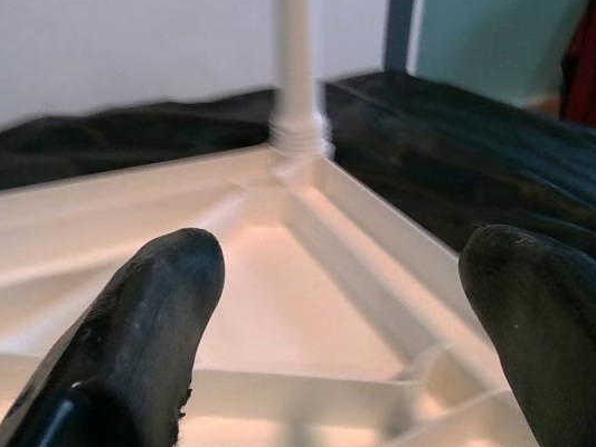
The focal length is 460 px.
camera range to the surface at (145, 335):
6.4 cm
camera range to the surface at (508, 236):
8.6 cm
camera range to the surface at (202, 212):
33.3 cm
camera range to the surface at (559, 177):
40.9 cm
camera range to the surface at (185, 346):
7.9 cm
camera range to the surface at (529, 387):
7.7 cm
